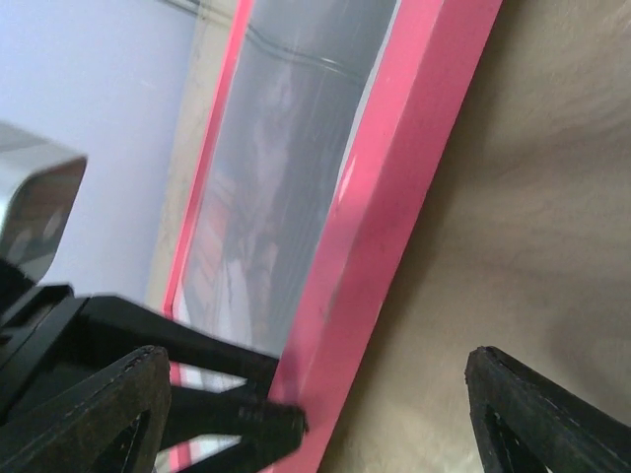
**Question:** Looking at this wrist-camera photo, should the end effector go up or down to be pointed right at the pink frame rail at (x=435, y=46)?
**Answer:** up

**Question:** Sideways distance, fingertips to the pink frame rail at (x=435, y=46)? (Unit: cm)
**Answer:** right: 3.2

**Question:** the depth at the pink frame rail at (x=435, y=46)? (Unit: cm) Just the number.
**Answer:** 10.7

